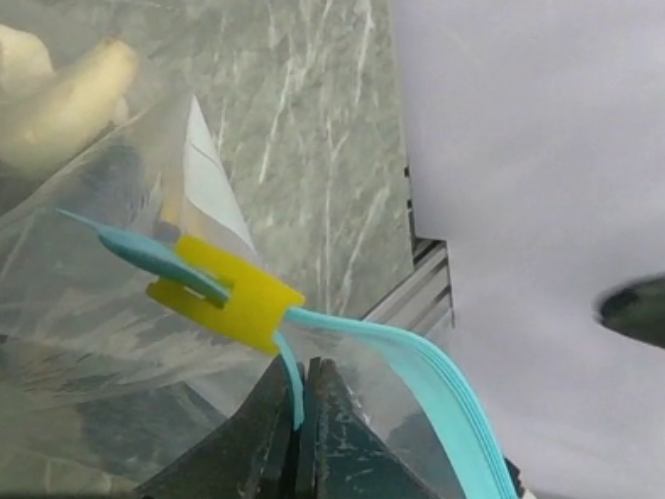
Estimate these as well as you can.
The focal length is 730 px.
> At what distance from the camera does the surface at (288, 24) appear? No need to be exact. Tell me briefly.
Measured from the camera, the surface at (288, 24) is 18 inches away.
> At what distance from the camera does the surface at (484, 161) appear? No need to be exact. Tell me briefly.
Measured from the camera, the surface at (484, 161) is 25 inches away.
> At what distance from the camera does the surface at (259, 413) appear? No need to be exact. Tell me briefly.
Measured from the camera, the surface at (259, 413) is 4 inches away.
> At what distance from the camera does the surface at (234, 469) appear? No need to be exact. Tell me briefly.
Measured from the camera, the surface at (234, 469) is 3 inches away.
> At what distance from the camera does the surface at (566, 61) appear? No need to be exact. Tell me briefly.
Measured from the camera, the surface at (566, 61) is 23 inches away.
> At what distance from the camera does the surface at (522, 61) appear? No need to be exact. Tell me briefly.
Measured from the camera, the surface at (522, 61) is 23 inches away.
